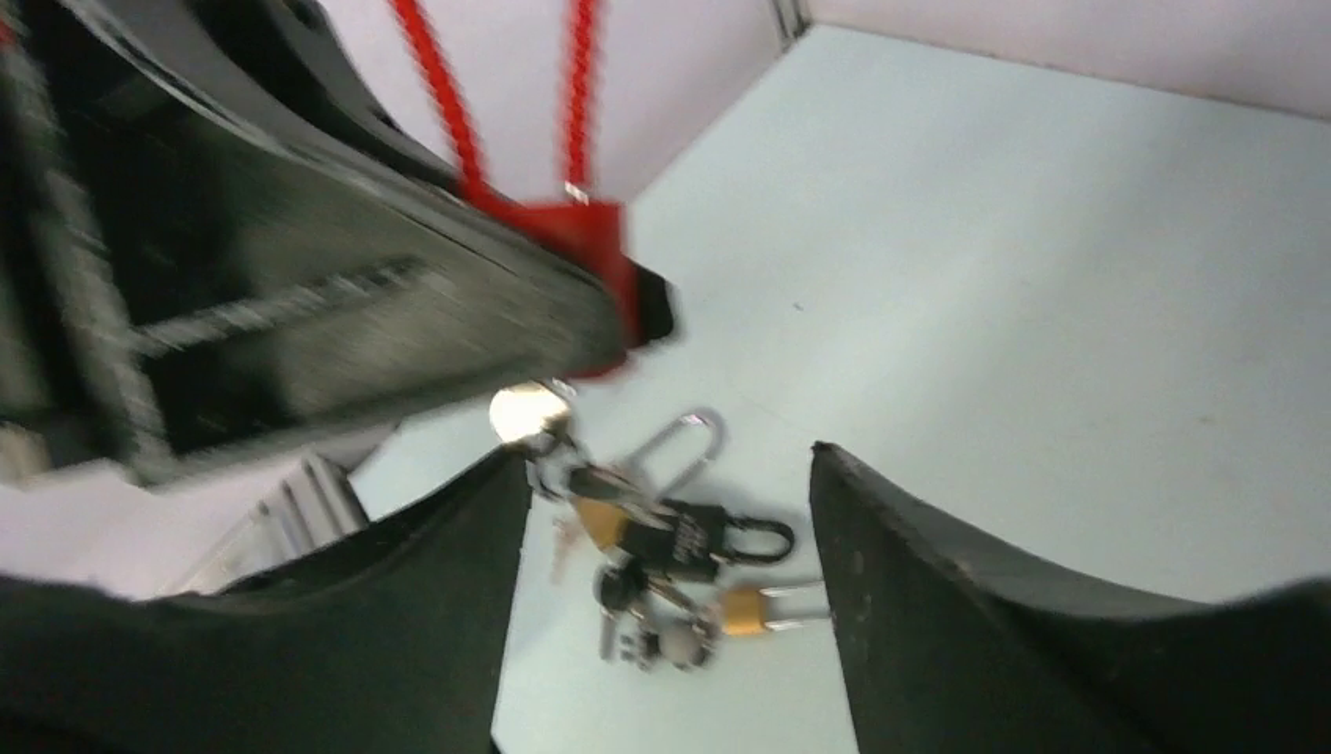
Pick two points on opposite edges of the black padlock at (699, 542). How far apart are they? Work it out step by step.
True size ≈ 11.9 cm
Endpoints: (622, 536), (791, 551)
Size in pixels = √((791 - 622)² + (551 - 536)²) = 170 px
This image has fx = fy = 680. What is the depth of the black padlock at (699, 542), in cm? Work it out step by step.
Distance = focal length × true size / size in pixels = 680 × 11.9 / 170 = 47.6 cm
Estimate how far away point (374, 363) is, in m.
0.111
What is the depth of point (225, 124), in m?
0.101
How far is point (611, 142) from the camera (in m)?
0.738
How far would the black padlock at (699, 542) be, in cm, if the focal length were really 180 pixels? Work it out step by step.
Distance = focal length × true size / size in pixels = 180 × 11.9 / 170 = 12.6 cm
